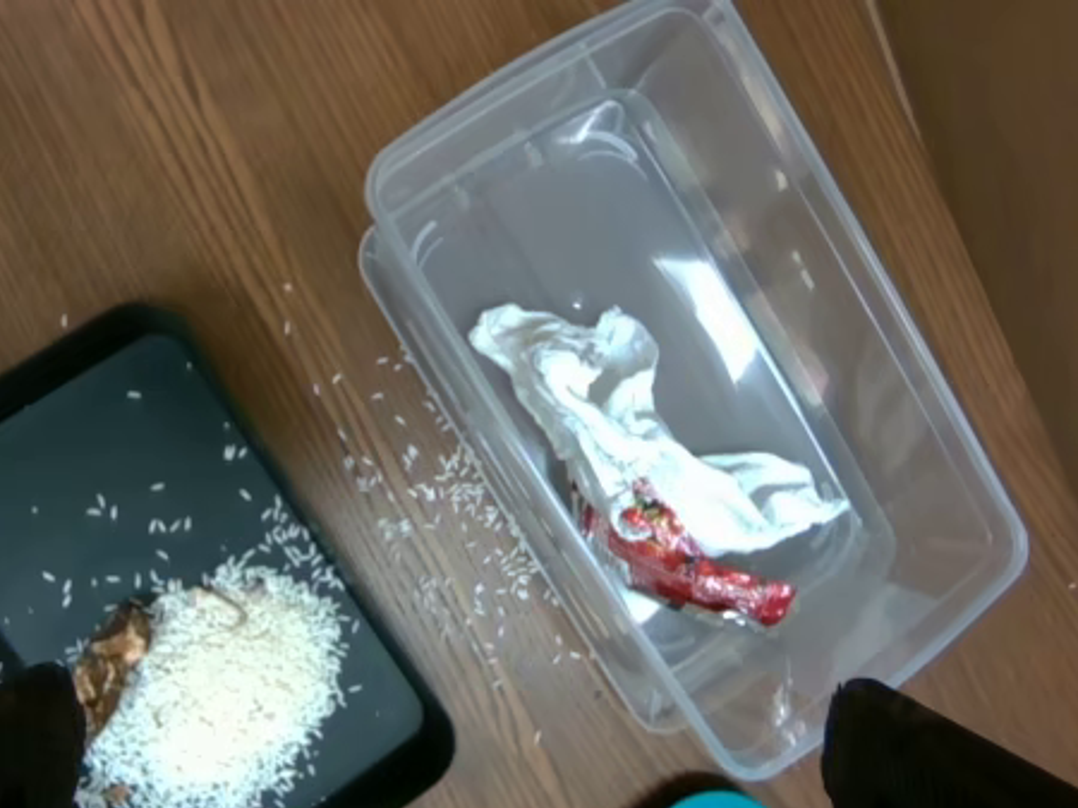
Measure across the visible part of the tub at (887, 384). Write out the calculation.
Actual size: about 21.6 cm
Edges: (498, 503), (886, 279)
Apparent size = sqrt((886 - 498)^2 + (503 - 279)^2) = 448 px
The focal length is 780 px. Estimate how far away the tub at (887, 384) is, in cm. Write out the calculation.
Distance from the camera = focal length * actual size / apparent size = 780 * 21.6 / 448 = 37.6 cm
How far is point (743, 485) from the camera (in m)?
0.41
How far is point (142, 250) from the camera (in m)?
0.39
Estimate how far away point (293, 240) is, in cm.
40.4
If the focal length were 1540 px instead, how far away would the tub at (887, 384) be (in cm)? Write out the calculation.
Distance from the camera = focal length * actual size / apparent size = 1540 * 21.6 / 448 = 74.2 cm
